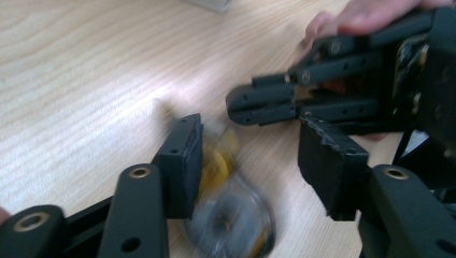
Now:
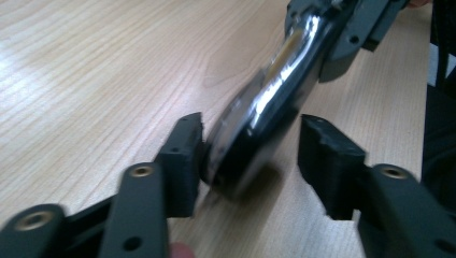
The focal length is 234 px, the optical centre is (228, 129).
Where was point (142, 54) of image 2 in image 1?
[139, 125]
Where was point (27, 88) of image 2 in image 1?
[12, 150]
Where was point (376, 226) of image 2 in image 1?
on the gripper
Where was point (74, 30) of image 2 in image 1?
[76, 82]
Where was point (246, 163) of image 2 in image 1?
moved
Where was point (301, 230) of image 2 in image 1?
out of view
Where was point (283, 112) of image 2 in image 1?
moved
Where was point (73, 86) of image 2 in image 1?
[62, 154]
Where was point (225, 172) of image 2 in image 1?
moved
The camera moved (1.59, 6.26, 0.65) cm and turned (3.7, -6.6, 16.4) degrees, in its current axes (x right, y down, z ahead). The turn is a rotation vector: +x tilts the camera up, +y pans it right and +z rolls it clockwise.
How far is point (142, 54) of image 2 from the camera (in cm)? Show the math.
Match in image 1: (139, 125)
Lens distortion: small
Corrected for the turn = (139, 125) rotated by (-3.7, 6.6, -16.4) degrees = (173, 161)
Disparity in y = 161 − 54 = 107 px
Pixels from centre = 161 − 129 = 32 px
Depth = (focal length × move down − pixels from centre × move ahead) ÷ disparity = (234 × 6.26 − 32 × 0.65) ÷ 107 = (1464.84 − 20.8) ÷ 107 = 1444.04 ÷ 107 = 13.5 cm
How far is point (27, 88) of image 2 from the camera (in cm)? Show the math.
Match in image 1: (12, 150)
Lens distortion: small
Corrected for the turn = (12, 150) rotated by (-3.7, 6.6, -16.4) degrees = (69, 215)
Disparity in y = 215 − 88 = 127 px
Pixels from centre = 215 − 129 = 86 px
Depth = (focal length × move down − pixels from centre × move ahead) ÷ disparity = (234 × 6.26 − 86 × 0.65) ÷ 127 = (1464.84 − 55.9) ÷ 127 = 1408.94 ÷ 127 = 11.1 cm
